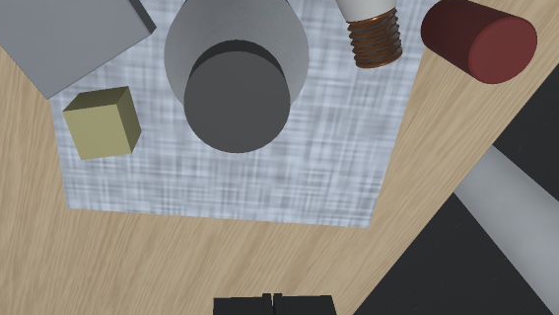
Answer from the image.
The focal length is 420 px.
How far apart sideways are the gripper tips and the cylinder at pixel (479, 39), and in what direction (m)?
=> right: 0.100 m
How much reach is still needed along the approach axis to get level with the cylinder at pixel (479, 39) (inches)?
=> 4.3 in
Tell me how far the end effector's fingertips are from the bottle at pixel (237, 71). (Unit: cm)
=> 6.4 cm
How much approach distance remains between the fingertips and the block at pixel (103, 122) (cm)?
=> 14.2 cm
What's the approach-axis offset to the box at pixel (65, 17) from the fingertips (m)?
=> 0.151 m
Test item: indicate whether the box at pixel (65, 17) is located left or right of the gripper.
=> left
